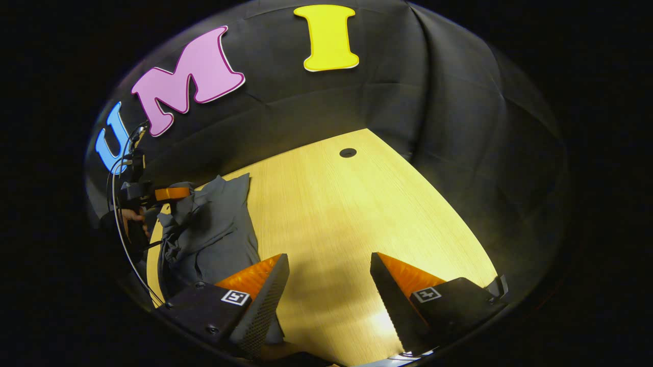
Operator: What's the distance from my viewpoint to the spot at pixel (444, 265)? Measure in centimeters.
Robot: 21.4 centimeters
Operator: Tell me the distance from the viewpoint to the spot at pixel (334, 295). Measure in centimeters.
Robot: 22.8 centimeters
Operator: I'm trying to tell which is farther from the camera, the spot at pixel (246, 266) or the spot at pixel (380, 127).
Robot: the spot at pixel (380, 127)
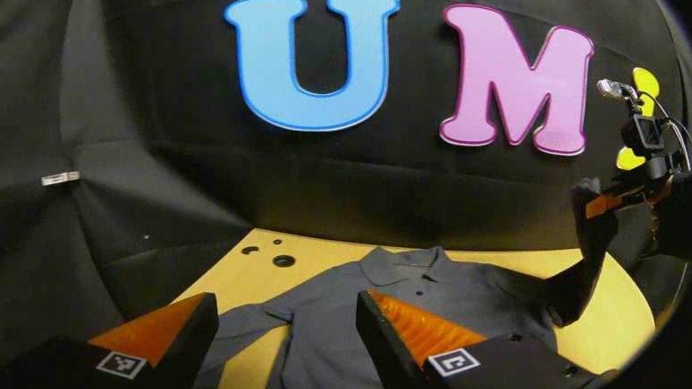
Operator: What's the distance from my viewpoint to the spot at pixel (238, 145)? Measure in centimeters.
Robot: 59.1 centimeters
Operator: Tell me the distance from the viewpoint to the spot at pixel (325, 143). Measure in centimeters.
Robot: 56.5 centimeters
Operator: I'm trying to tell which is farther from the camera, the spot at pixel (165, 224) or the spot at pixel (93, 138).
Robot: the spot at pixel (165, 224)
